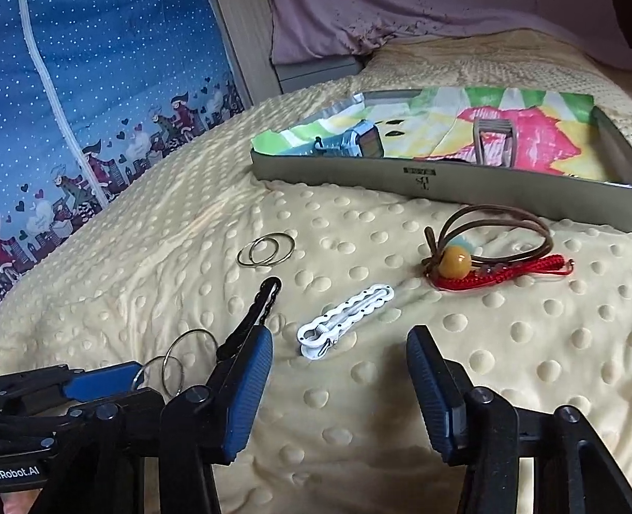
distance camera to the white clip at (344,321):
14.7 centimetres.
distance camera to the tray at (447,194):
20.5 centimetres.
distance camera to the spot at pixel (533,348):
10.5 centimetres.
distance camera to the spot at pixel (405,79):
57.5 centimetres.
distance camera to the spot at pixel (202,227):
27.0 centimetres.
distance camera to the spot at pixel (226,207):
29.0 centimetres.
